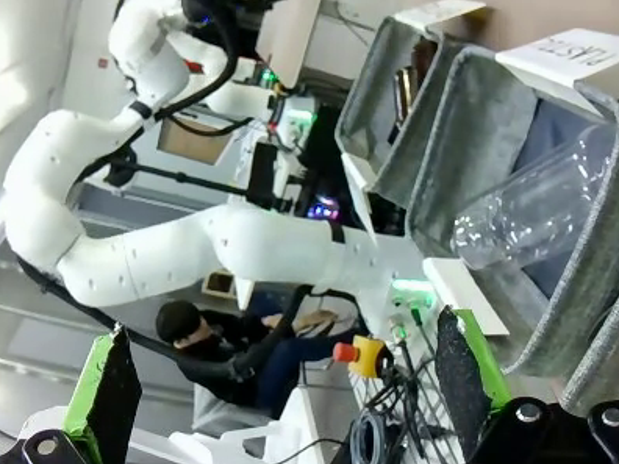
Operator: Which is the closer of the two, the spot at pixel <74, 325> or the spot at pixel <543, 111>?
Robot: The spot at pixel <543, 111>.
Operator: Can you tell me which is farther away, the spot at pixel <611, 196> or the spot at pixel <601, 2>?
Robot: The spot at pixel <601, 2>.
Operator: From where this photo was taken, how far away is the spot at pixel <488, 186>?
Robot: 618 millimeters.
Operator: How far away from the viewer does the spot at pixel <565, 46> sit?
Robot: 454 millimeters.
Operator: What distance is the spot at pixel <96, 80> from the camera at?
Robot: 5674 millimeters.
